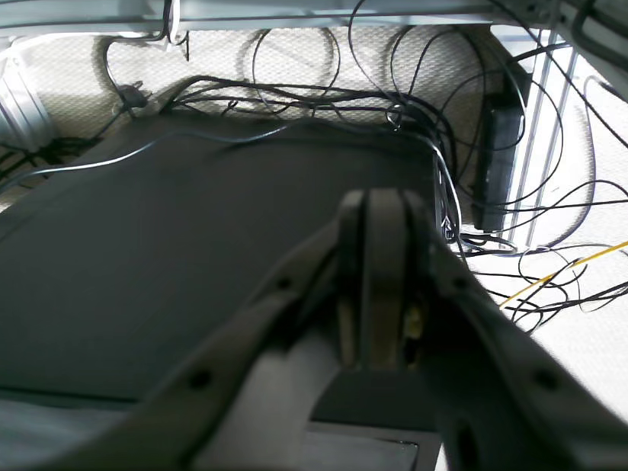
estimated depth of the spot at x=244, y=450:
6cm
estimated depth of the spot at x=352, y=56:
59cm
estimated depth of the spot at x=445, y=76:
56cm
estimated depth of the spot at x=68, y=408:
30cm
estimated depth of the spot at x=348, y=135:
64cm
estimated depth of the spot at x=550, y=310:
70cm
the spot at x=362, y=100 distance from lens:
62cm
